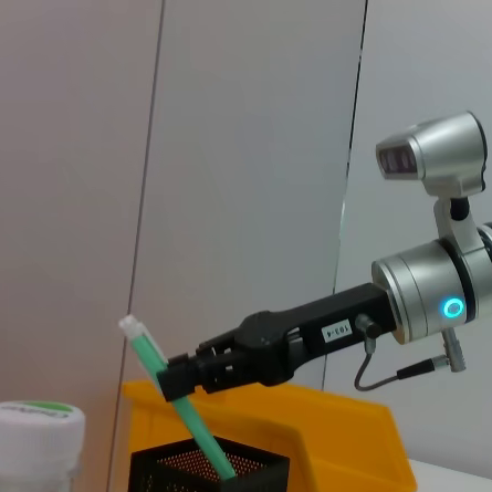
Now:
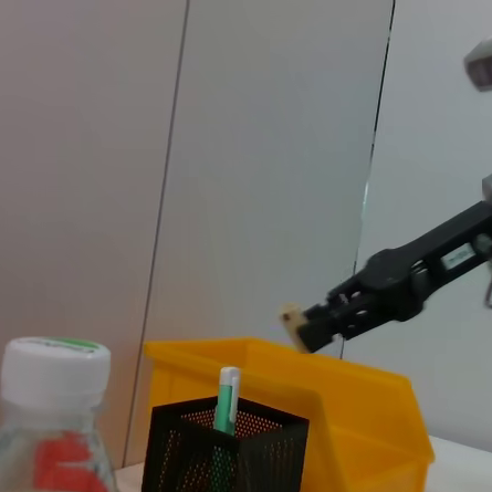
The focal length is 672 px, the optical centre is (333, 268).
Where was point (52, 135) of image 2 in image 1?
[25, 183]
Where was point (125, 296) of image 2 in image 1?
[102, 338]
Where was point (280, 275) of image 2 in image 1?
[258, 307]
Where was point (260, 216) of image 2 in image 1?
[236, 249]
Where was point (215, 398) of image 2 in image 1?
[191, 440]
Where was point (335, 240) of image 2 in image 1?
[312, 269]
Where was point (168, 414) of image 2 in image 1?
[146, 458]
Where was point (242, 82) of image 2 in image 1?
[214, 120]
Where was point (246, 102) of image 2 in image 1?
[218, 139]
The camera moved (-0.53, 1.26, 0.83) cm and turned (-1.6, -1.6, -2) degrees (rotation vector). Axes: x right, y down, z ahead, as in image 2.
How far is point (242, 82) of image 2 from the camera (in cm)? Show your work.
Match in image 1: (214, 120)
Lens distortion: small
Without the rotation = (214, 120) rotated by (1.6, 1.6, 2) degrees = (238, 97)
Shift in y = 97 - 82 = 15 px
Pixels from centre = 97 - 268 = -171 px
Depth = (focal length · move down - pixels from centre · move ahead) / shift = (672 · 1.26 - (-171) · 0.83) / 15 = (846.72 - (-141.93)) / 15 = 988.65 / 15 = 65.9 cm
